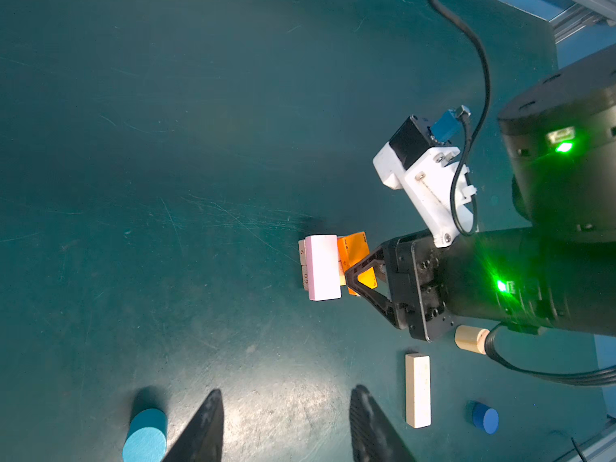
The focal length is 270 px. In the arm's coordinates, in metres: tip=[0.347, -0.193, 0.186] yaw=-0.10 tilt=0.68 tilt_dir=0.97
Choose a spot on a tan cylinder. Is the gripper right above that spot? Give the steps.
Tan cylinder: pixel (471, 336)
Going straight down, the gripper lands at: (216, 318)
Gap right in the picture ≈ 0.317 m
Gap up in the picture ≈ -0.035 m
Picture right, in the arm's axes = (cos(yaw), sin(yaw)) = (cos(-0.10), sin(-0.10)) = (0.995, -0.100)
Picture up, in the arm's axes = (-sin(yaw), cos(yaw)) = (0.100, 0.995)
Move = gap right × picture right + gap up × picture up = 0.317 × (0.995, -0.100) + (-0.035) × (0.100, 0.995) = (0.312, -0.067) m
New position = tip + move = (0.347, -0.193) + (0.312, -0.067) = (0.659, -0.260) m
Distance to move = √(0.312² + (-0.067)²) = 0.319 m
Lined up (within 0.02 m)? 0.319 ≥ 0.02, so no
